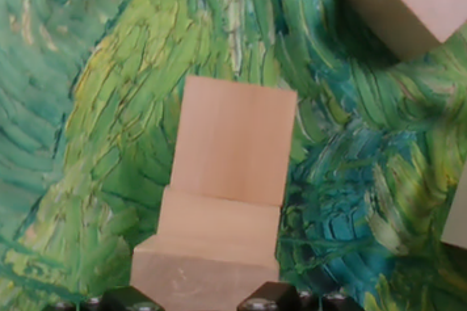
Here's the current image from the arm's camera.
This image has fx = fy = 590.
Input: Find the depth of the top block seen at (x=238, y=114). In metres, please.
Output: 0.301
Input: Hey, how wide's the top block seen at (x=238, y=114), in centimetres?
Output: 5.8
